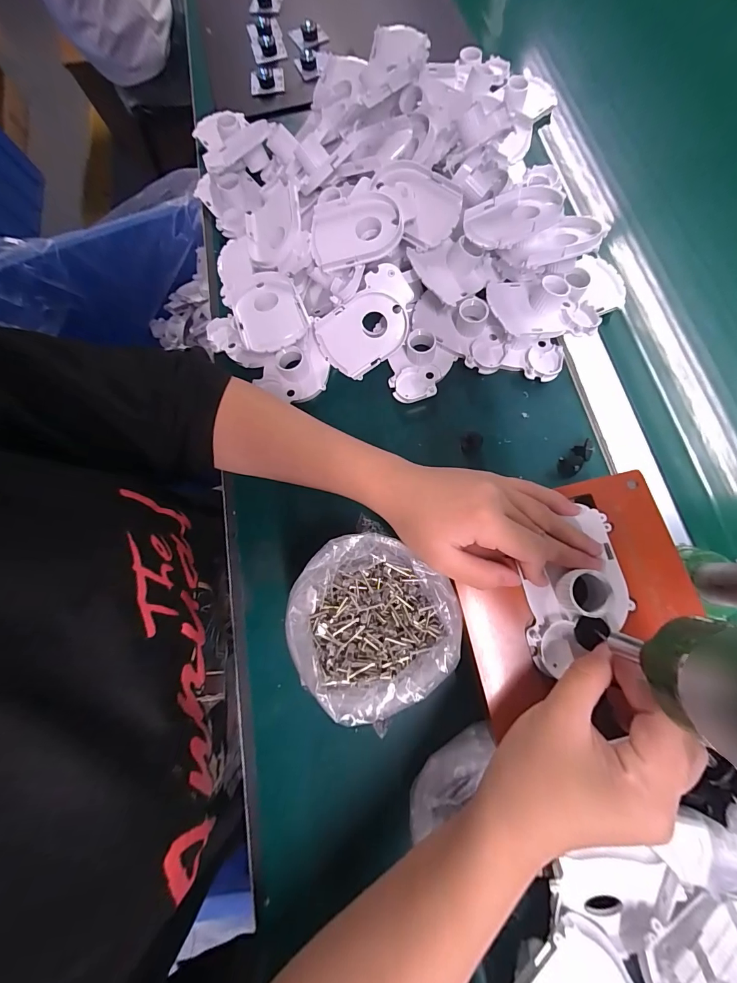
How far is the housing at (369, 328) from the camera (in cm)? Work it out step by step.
Edge pixels: (328, 361), (410, 286)
Real size ≈ 10.6 cm
Size in the image = sqrt((410 - 328)^2 + (361 - 286)^2) = 111 px
Focal length ≈ 390 px
Depth = focal length * real size / size in the image = 390 * 10.6 / 111 = 37.2 cm
